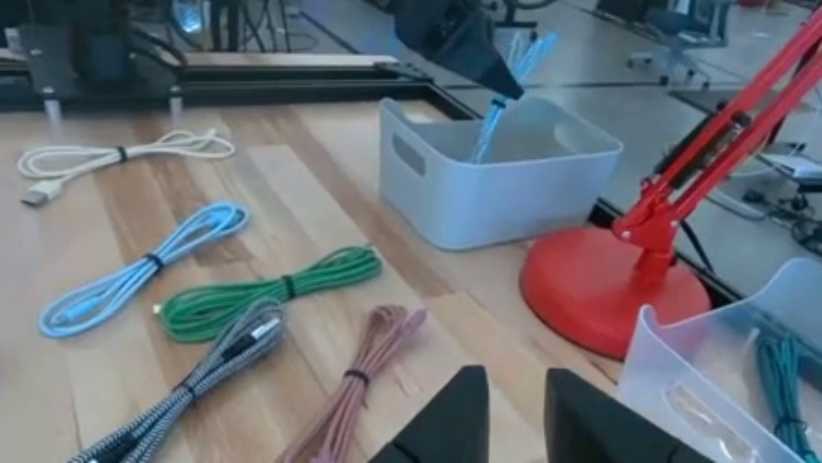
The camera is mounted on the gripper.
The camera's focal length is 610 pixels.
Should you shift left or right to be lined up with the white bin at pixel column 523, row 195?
right
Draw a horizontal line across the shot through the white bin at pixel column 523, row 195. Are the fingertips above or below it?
below
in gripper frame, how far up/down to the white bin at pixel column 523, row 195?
down: 4.5 cm
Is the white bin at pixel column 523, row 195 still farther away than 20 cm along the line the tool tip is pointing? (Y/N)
Y
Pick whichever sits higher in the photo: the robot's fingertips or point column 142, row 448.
the robot's fingertips
